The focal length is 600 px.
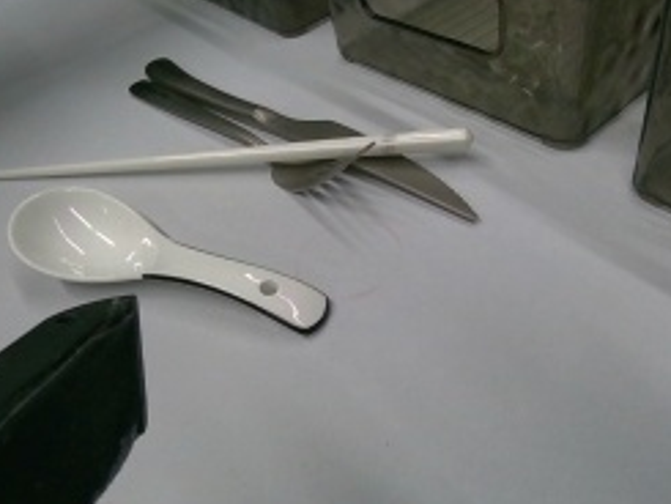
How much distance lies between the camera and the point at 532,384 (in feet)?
0.543

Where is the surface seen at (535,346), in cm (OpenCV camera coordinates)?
(6.0, 2.8, 17.4)

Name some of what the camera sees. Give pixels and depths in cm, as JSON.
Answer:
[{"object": "fork", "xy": [316, 173], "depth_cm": 25.3}, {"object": "white spoon", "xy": [157, 258], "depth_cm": 22.7}, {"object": "knife", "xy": [417, 182], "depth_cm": 23.4}]

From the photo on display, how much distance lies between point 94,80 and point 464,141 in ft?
0.789

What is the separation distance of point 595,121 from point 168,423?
0.193m

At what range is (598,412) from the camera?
155mm

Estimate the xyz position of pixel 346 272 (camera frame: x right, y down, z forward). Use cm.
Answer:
(0.4, 0.7, 21.2)

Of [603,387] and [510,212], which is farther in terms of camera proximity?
[510,212]

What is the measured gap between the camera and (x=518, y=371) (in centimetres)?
17.0

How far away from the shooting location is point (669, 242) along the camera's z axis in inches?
7.43

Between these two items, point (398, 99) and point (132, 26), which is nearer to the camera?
point (398, 99)

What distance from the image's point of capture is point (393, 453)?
161mm

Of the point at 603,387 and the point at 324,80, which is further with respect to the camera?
the point at 324,80

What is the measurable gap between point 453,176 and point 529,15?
6.4cm

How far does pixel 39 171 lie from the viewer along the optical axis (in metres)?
0.305

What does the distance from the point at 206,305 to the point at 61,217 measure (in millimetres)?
77

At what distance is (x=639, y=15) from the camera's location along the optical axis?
0.708 ft

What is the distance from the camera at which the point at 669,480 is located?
139mm
